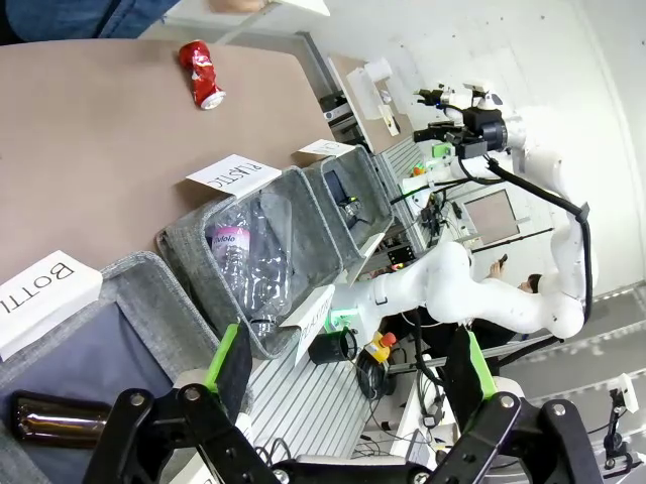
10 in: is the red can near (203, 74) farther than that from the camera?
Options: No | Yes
Yes
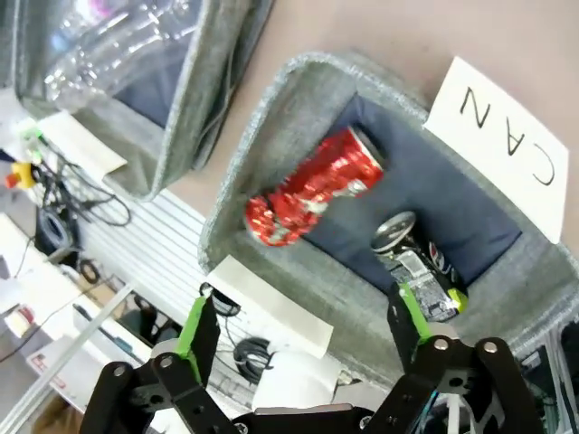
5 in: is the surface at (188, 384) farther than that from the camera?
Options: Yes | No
No
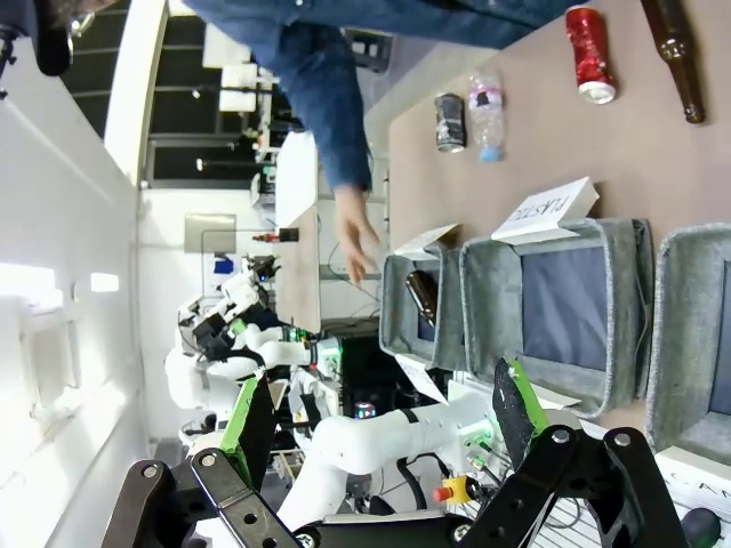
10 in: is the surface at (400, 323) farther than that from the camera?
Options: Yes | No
Yes
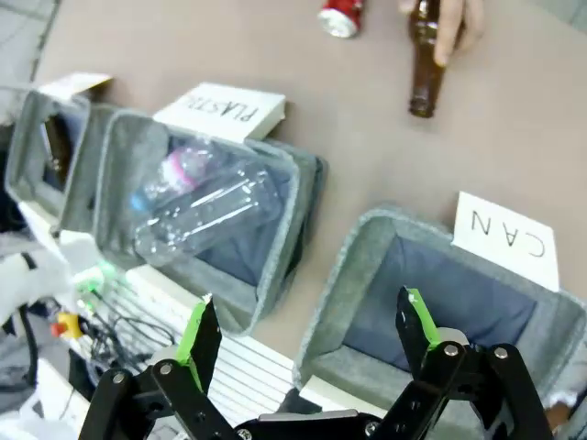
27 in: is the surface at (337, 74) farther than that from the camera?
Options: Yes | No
No
